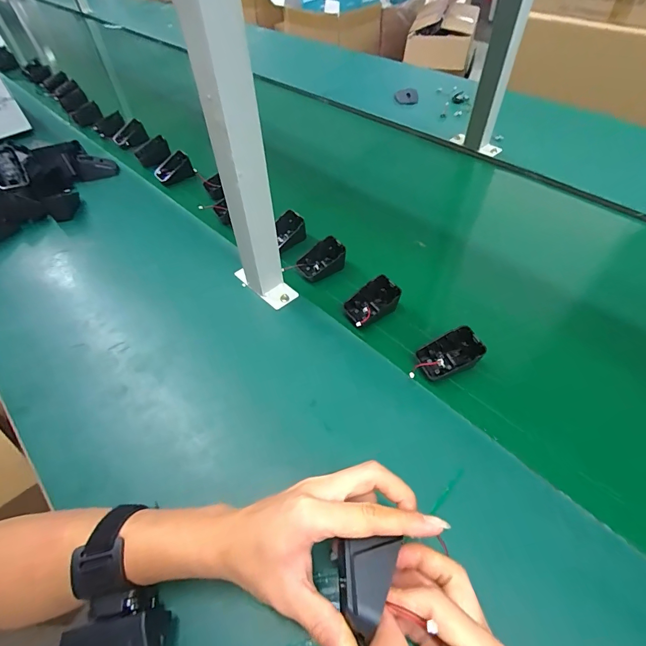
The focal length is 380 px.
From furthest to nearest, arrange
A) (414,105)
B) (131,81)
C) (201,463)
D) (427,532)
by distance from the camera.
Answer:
1. (131,81)
2. (414,105)
3. (201,463)
4. (427,532)

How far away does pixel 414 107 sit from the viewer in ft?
3.231

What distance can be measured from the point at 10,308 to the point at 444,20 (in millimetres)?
2321

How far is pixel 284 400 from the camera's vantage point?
43.3cm

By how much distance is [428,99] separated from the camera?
0.991m

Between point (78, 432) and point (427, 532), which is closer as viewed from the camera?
point (427, 532)

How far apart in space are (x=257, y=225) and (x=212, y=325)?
146 mm

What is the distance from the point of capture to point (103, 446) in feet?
1.289

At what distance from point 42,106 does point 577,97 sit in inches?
57.08

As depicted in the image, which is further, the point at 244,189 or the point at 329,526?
the point at 244,189

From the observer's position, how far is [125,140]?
0.840m

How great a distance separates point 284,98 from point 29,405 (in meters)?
0.866

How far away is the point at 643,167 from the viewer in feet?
2.388

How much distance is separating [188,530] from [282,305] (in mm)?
312

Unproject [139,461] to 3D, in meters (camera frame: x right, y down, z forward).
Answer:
(-0.185, 0.140, 0.383)

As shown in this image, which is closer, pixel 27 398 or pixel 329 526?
pixel 329 526

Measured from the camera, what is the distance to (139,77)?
1.614m

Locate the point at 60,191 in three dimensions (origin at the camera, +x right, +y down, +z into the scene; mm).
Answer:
(-473, -237, 683)

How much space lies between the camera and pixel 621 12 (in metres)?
1.025

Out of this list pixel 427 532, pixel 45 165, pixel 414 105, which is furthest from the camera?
pixel 414 105

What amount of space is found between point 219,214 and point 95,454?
431mm

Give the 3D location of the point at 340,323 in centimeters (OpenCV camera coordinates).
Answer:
(2.3, 0.1, 51.0)

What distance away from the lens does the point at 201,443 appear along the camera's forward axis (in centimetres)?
40.2
